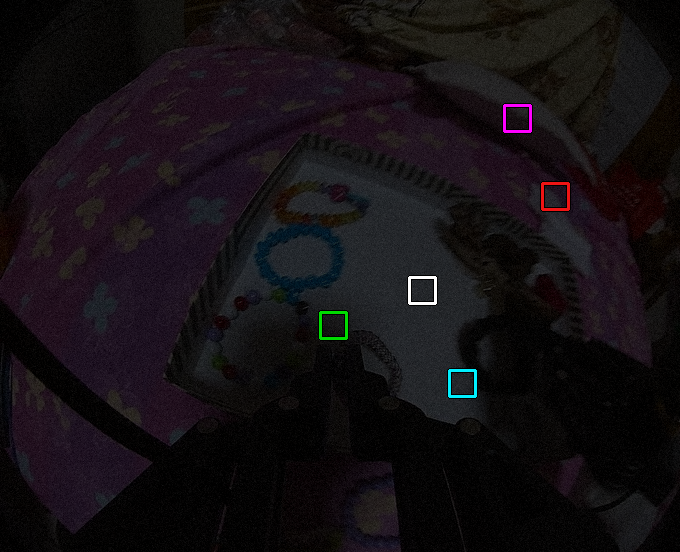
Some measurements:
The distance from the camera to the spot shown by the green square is 18 centimeters.
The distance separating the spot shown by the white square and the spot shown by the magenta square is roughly 38 centimeters.
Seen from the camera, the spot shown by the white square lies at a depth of 20 centimeters.
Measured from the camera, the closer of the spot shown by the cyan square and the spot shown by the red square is the spot shown by the cyan square.
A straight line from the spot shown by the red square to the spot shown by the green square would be 43 centimeters long.
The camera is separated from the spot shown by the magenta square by 30 centimeters.
